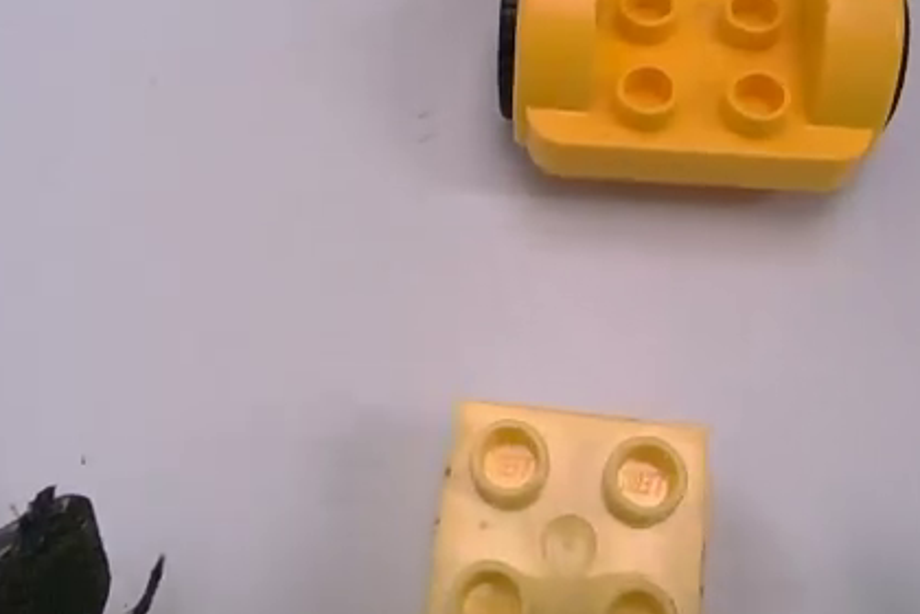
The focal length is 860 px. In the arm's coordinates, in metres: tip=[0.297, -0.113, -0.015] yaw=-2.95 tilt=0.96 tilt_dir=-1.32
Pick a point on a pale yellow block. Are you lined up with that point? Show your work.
Pale yellow block: at (561, 580)
Going straight down, the gripper lands at: (522, 552)
Offset right in the picture ≈ 0.004 m
Offset up in the picture ≈ -0.003 m
Picture right, in the arm's axes = (cos(yaw), sin(yaw)) = (cos(-2.95), sin(-2.95)) = (-0.982, -0.190)
Picture up, in the arm's axes = (-sin(yaw), cos(yaw)) = (0.190, -0.982)
Move = offset right × picture right + offset up × picture up = 0.004 × (-0.982, -0.190) + (-0.003) × (0.190, -0.982) = (-0.004, 0.002) m
Target = tip + move = (0.297, -0.113) + (-0.004, 0.002) = (0.293, -0.111) m
Distance to move = √((-0.004)² + 0.002²) = 0.004 m
Lined up (within 0.02 m)? 0.004 < 0.02, so yes
